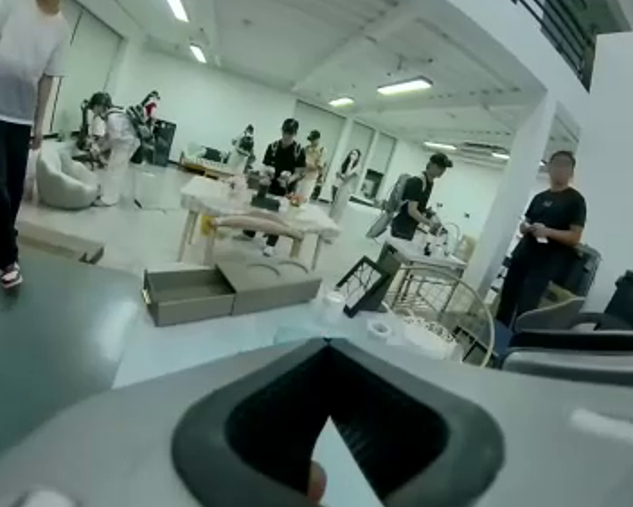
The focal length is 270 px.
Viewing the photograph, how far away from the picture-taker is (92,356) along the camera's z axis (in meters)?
0.963

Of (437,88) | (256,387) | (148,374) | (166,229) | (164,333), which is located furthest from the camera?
(437,88)

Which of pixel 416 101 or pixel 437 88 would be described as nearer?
pixel 437 88

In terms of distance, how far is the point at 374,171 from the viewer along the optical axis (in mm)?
5004

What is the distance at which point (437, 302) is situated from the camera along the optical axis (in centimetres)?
266.4

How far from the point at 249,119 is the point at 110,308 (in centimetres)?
472.8

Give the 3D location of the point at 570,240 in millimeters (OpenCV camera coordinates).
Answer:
(1584, -18, 1330)

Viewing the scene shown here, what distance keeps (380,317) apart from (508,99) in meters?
3.267

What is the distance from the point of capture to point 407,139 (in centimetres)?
466.4

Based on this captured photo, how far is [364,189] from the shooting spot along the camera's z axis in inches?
197.94

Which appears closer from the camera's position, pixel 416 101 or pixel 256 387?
pixel 256 387

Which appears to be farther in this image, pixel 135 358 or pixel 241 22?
pixel 241 22

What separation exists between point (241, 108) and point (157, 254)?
386.2cm

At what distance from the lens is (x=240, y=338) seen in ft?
1.635

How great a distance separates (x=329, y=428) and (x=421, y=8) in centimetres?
239.2

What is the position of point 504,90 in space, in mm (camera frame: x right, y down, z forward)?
(2264, -1856, 2455)

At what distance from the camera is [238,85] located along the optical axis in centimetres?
457.9

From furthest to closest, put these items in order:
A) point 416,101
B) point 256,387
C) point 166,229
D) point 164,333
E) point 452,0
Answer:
1. point 416,101
2. point 166,229
3. point 452,0
4. point 164,333
5. point 256,387

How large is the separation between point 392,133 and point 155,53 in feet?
16.391

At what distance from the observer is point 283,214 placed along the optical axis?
2.113 meters

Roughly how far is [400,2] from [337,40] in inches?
50.44

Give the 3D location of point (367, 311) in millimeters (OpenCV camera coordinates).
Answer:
(137, 160, 734)

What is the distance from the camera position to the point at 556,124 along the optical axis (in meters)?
2.502
